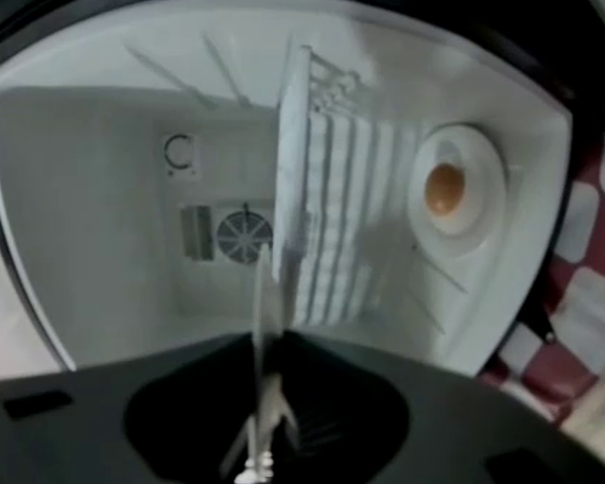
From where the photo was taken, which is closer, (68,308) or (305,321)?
(68,308)

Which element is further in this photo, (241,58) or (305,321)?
(305,321)

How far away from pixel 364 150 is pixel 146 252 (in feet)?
1.078

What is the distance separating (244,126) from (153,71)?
162 millimetres

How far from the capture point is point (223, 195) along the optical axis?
27.9 centimetres

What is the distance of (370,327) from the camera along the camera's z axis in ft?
1.296

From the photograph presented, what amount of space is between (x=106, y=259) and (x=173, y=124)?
186mm

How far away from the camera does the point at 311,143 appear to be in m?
0.272

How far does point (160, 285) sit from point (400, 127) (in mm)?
423

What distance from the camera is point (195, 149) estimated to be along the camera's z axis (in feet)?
0.811

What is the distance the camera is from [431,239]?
0.269 metres

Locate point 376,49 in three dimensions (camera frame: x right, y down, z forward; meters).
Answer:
(0.042, -0.097, 0.089)

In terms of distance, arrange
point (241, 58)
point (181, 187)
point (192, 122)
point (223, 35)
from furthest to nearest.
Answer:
point (181, 187) → point (192, 122) → point (241, 58) → point (223, 35)

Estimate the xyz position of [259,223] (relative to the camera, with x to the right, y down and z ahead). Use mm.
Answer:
(-59, -26, 293)

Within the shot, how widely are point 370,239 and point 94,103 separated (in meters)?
0.377

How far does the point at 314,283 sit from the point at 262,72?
30.6 centimetres

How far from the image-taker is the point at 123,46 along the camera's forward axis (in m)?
0.059

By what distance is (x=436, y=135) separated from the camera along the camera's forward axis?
0.232m

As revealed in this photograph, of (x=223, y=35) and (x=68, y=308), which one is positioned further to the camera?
(x=68, y=308)

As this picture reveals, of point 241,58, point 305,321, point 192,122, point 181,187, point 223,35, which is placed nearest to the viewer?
point 223,35

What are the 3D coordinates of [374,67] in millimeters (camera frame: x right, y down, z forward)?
(48, -104, 109)

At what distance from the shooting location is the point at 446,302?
24.9 cm

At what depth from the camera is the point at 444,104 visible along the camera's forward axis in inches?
6.56
